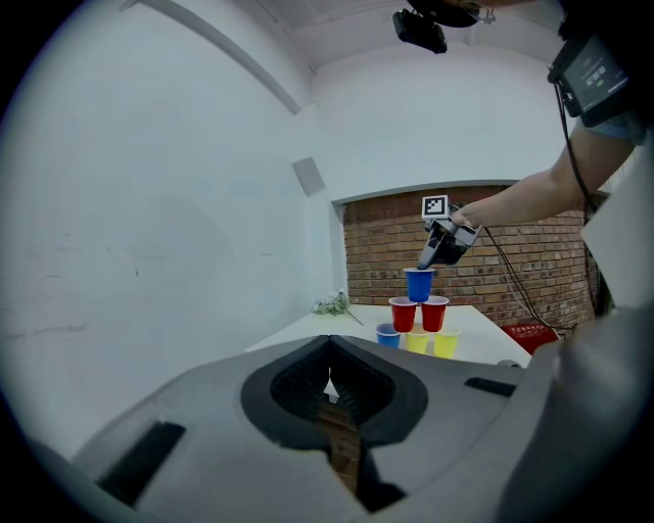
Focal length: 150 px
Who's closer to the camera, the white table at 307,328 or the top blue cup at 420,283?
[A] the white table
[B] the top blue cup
B

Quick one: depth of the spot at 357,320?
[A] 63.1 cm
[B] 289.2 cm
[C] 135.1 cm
A

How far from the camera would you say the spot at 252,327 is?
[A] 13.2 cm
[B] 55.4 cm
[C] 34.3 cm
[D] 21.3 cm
B

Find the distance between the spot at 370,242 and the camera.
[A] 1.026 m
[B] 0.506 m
A

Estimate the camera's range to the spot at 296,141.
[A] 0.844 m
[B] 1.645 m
A

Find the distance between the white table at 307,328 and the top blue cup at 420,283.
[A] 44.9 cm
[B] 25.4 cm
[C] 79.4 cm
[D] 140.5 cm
A

